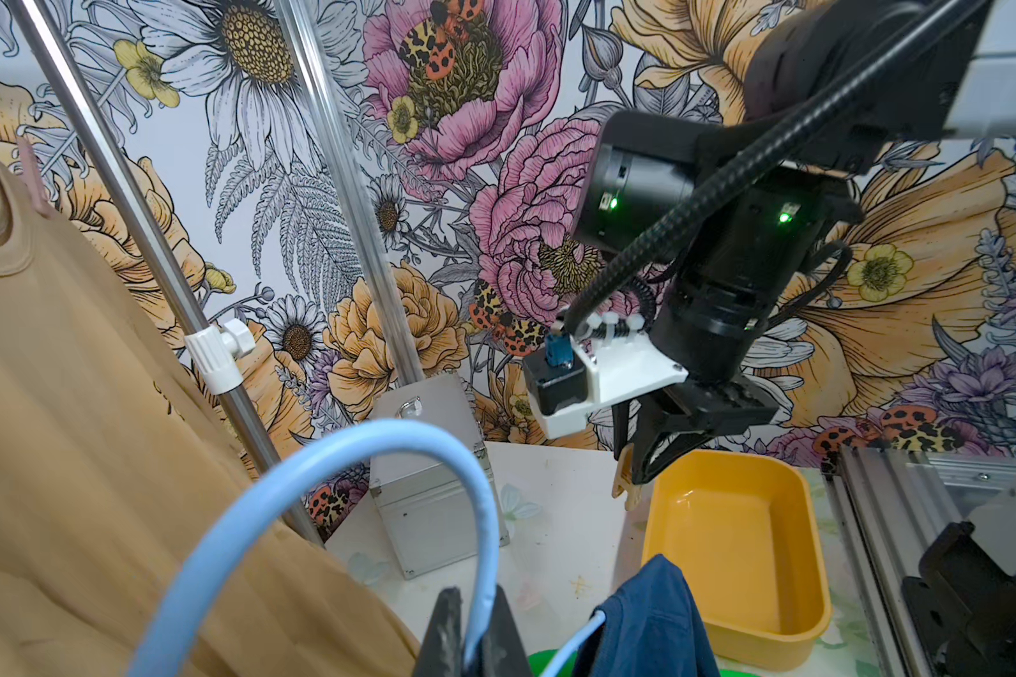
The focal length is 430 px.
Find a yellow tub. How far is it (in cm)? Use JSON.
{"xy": [734, 522], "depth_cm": 56.1}
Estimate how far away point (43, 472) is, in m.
0.17
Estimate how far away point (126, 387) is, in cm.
29.1
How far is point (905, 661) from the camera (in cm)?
39.6
